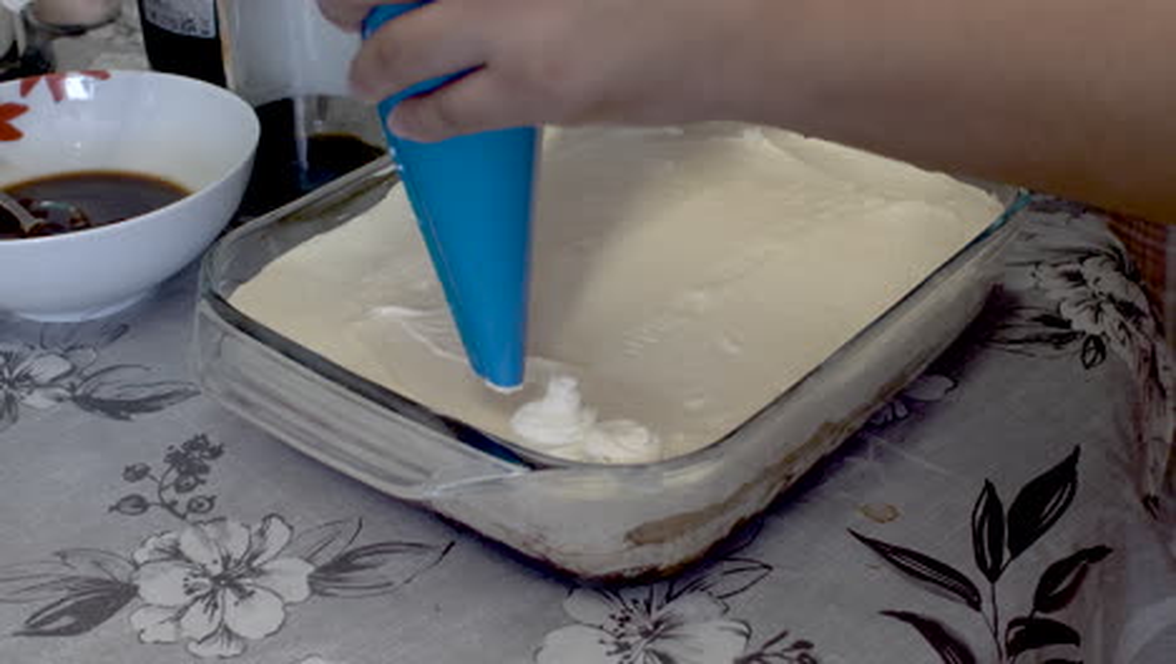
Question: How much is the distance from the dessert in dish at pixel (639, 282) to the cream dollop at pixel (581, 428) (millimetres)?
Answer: Approximately 120 millimeters

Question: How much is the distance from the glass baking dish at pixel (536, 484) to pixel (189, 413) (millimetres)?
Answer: Approximately 189 millimeters

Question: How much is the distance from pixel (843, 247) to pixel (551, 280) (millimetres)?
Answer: Approximately 129 millimeters

